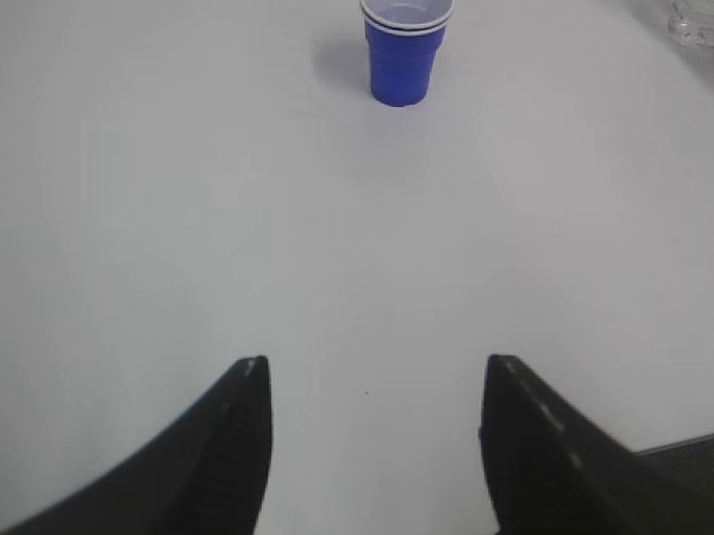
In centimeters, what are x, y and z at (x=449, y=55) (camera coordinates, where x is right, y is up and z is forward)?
(8.5, 19.7, 53.6)

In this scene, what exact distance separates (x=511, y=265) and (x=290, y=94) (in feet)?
0.794

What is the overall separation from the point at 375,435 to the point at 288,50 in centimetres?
36.1

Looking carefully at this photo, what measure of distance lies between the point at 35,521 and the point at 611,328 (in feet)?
1.246

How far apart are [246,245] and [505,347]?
19.2 cm

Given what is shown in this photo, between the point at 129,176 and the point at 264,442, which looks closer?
the point at 264,442

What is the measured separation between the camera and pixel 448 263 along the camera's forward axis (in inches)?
16.30

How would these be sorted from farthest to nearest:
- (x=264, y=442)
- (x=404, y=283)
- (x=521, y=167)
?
(x=521, y=167) > (x=404, y=283) > (x=264, y=442)

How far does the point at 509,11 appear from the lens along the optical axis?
573 millimetres

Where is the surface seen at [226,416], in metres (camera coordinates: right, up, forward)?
(-0.020, -0.023, 0.093)

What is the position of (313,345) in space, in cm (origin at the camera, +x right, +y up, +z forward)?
(-2.8, -5.0, 38.0)

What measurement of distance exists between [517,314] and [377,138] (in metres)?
0.186

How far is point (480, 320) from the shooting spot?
0.391 meters

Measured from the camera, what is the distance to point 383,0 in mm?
467

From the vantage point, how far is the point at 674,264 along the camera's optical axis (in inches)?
16.37

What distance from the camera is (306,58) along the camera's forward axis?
531mm

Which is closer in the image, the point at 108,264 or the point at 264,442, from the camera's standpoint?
the point at 264,442

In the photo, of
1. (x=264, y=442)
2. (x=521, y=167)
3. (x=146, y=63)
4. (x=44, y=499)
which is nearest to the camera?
(x=264, y=442)

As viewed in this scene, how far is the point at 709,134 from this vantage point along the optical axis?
48.5 centimetres

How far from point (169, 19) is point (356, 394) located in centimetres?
41.1

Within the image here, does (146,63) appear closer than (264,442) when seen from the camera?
No

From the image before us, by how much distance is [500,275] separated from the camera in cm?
40.9

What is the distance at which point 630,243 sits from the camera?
42.5 cm
